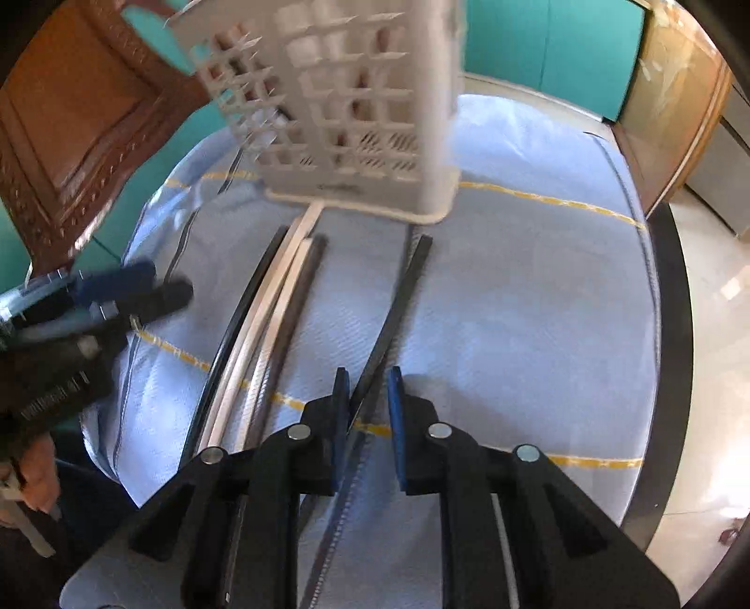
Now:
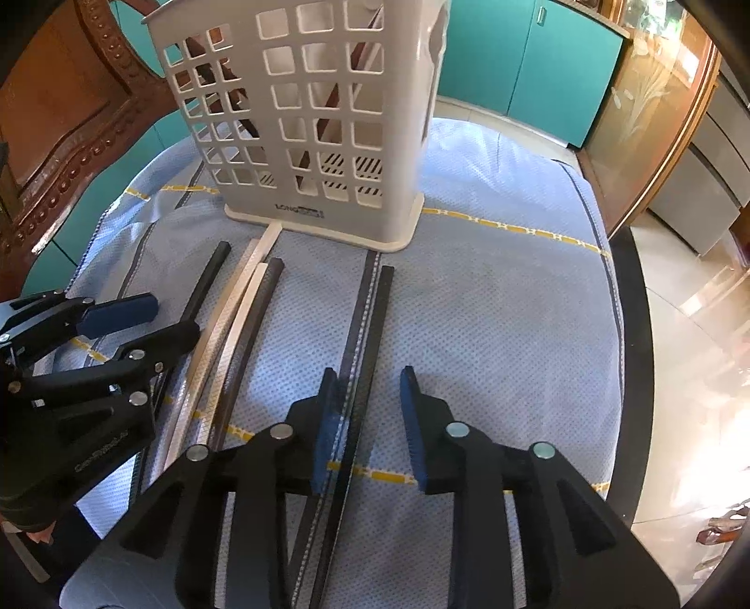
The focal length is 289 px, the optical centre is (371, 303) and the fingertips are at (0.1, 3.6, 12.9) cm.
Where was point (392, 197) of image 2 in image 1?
[427, 172]
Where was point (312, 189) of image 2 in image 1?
[350, 167]
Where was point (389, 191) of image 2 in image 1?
[424, 166]
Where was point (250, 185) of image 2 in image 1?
[290, 167]
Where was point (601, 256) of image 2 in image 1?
[636, 228]
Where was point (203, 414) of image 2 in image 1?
[250, 383]
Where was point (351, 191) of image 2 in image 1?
[388, 168]
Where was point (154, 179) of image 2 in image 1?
[194, 169]
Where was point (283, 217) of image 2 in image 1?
[323, 196]
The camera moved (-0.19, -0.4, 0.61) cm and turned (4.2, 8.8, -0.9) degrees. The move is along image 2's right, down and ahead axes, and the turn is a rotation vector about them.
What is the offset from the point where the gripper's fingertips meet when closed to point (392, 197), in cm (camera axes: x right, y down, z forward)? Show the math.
Match in image 1: (427, 172)
Lens distortion: small
Without the rotation = (427, 172) rotated by (-4.2, -8.8, 0.9) degrees = (383, 199)
Parallax in x = 383 − 392 = -9 px, too small to triangulate
Depth by eye ≈ 13.1 cm
Right of the camera ≈ 1.0 cm
Down from the camera ≈ -5.1 cm
From the fingertips = (right, down, depth) − fingertips = (1.0, -5.1, 13.1) − (0.1, 3.6, 12.9) = (0.9, -8.7, 0.2) cm
Between the fingers? no
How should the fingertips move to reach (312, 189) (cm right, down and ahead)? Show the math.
Match in image 1: (350, 167)
Lens distortion: small
Without the rotation = (350, 167) rotated by (-4.2, -8.8, 0.9) degrees = (308, 189)
Parallax in x = 308 − 312 = -4 px, too small to triangulate
Depth by eye ≈ 14.1 cm
Right of the camera ≈ -3.1 cm
Down from the camera ≈ -6.0 cm
From the fingertips = (right, down, depth) − fingertips = (-3.1, -6.0, 14.1) − (0.1, 3.6, 12.9) = (-3.2, -9.6, 1.2) cm
Between the fingers? no
